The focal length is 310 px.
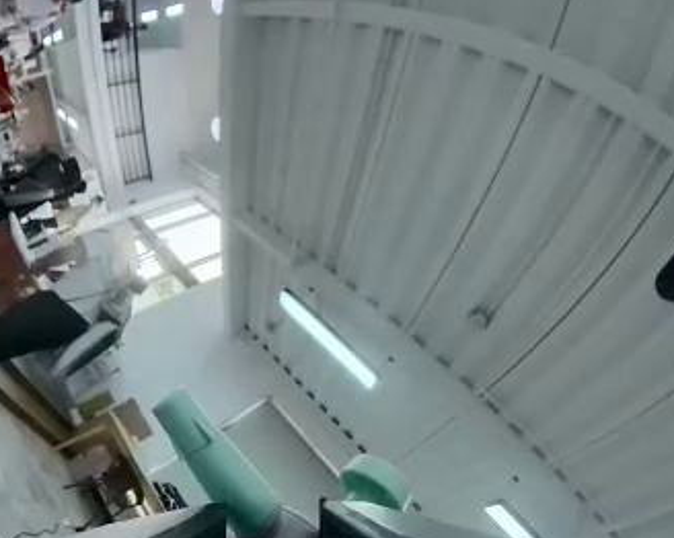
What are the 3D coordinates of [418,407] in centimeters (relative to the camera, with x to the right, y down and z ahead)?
(78.0, 122.0, 266.8)

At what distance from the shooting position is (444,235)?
2.053 metres

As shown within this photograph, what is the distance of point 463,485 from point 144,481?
122.20 inches

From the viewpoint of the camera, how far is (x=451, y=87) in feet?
5.611

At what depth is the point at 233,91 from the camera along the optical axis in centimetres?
255.6

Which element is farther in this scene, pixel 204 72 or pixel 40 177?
pixel 204 72

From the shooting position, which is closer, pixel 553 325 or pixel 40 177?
pixel 553 325

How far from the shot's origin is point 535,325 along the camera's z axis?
5.849 feet

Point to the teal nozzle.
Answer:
(216,467)

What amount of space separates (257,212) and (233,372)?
2289 millimetres

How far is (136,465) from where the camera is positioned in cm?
213.9

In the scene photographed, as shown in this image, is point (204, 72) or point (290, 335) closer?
point (290, 335)

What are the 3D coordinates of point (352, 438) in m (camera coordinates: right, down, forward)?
(0.270, 2.140, 3.631)

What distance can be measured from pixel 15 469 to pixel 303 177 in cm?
324.4

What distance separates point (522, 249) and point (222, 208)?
278.9cm

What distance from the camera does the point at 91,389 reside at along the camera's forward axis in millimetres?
3007

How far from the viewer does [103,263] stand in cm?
146.2

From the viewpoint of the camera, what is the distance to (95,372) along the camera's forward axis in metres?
2.978
